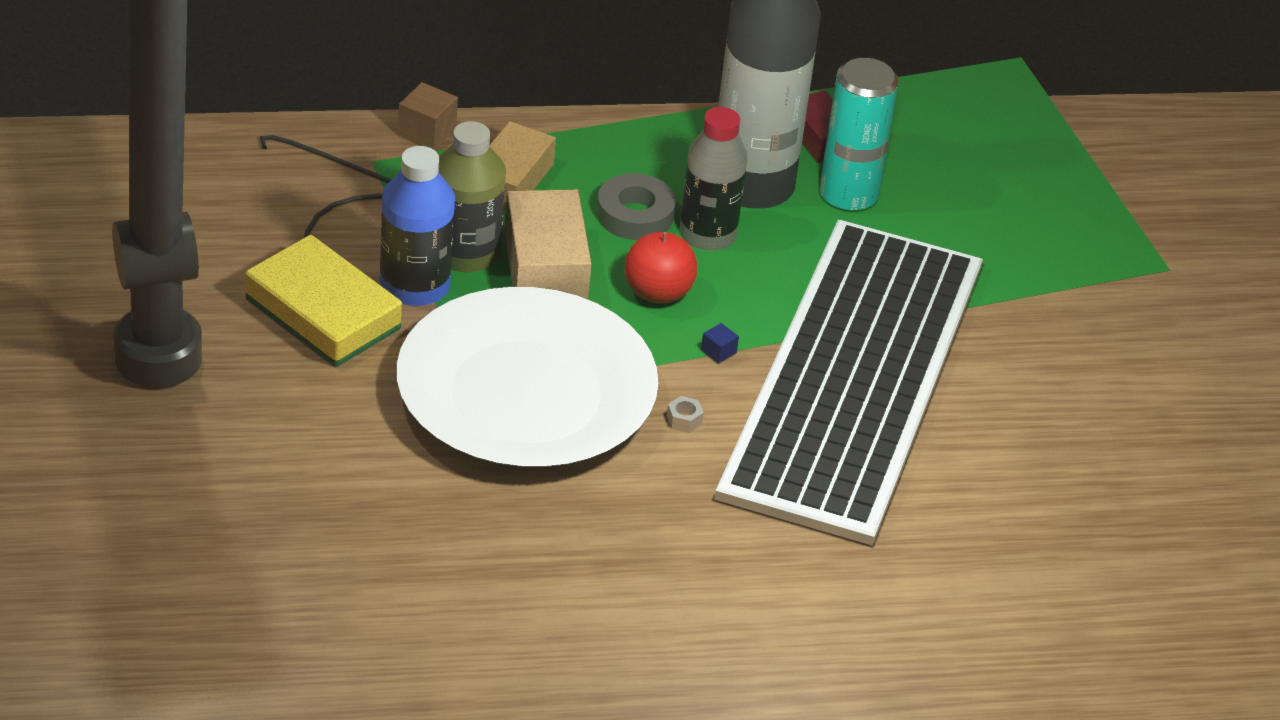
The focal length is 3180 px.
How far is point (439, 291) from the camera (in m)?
2.646
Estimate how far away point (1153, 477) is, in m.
2.566
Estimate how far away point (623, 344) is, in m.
2.604
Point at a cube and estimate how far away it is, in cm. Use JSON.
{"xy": [427, 116], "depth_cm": 277.4}
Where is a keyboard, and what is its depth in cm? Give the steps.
Location: (851, 383)
Edge pixels: (778, 352), (925, 409)
Apparent size = sqrt((925 - 778)**2 + (409 - 352)**2) = 158 px
Actual size ~ 13.1 cm
Distance from the camera = focal length * actual size / apparent size = 3180 * 13.1 / 158 = 263.7 cm
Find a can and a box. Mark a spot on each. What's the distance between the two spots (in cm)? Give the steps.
Can: pixel (858, 134), depth ~ 271.8 cm
Box: pixel (547, 241), depth ~ 264.9 cm
Offset in the image plane ~ 28.0 cm
Depth offset = 271.8 - 264.9 = 6.9 cm
Straight-line distance = sqrt(offset in the image plane**2 + depth offset**2) = sqrt(28.0**2 + 6.9**2) = 28.8 cm
